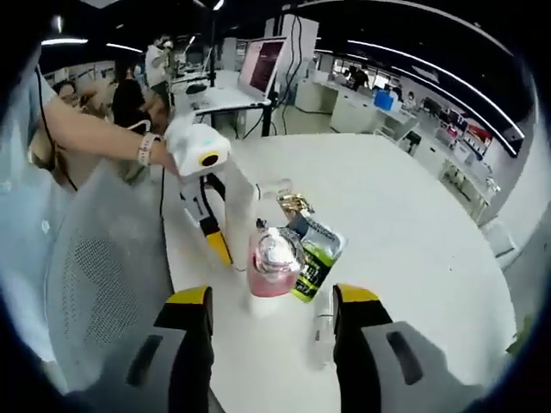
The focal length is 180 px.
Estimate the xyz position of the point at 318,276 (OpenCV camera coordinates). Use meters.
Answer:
(0.074, 0.114, 0.276)

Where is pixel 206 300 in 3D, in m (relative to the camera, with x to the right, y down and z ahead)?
(-0.039, 0.054, 0.089)

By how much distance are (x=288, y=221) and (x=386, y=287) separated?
236mm

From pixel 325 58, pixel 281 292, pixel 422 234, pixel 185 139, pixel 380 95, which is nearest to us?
pixel 281 292

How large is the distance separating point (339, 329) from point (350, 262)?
10.13 inches

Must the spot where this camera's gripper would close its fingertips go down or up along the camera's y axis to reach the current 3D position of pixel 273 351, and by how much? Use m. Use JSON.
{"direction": "down", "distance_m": 0.143}

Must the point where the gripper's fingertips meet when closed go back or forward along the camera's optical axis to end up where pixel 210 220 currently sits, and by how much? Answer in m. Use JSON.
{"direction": "forward", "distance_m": 0.103}

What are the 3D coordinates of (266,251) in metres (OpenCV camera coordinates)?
(-0.005, 0.030, 0.120)

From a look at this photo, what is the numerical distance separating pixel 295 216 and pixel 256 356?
0.878 feet

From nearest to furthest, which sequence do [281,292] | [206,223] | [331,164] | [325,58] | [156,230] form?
[281,292] < [206,223] < [156,230] < [331,164] < [325,58]

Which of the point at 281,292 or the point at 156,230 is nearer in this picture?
the point at 281,292

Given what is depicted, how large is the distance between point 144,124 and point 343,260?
5.135 ft

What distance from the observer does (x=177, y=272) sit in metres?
0.25

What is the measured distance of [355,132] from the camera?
7.742 feet

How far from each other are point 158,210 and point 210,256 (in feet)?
0.57

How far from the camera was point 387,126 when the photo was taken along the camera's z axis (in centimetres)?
207.7

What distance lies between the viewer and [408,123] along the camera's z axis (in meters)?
1.50

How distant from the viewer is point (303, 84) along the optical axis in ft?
9.72

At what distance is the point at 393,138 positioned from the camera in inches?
64.29

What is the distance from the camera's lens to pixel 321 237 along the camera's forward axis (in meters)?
0.33

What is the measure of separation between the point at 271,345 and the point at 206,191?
0.33 metres

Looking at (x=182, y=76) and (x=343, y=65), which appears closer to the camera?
(x=182, y=76)

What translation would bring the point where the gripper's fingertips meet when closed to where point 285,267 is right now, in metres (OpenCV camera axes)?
(-0.003, -0.015, -0.012)

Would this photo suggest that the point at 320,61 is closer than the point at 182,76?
No

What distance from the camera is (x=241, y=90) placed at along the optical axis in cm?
61.6

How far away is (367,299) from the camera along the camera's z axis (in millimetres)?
78

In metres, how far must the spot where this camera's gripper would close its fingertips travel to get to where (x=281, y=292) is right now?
0.02
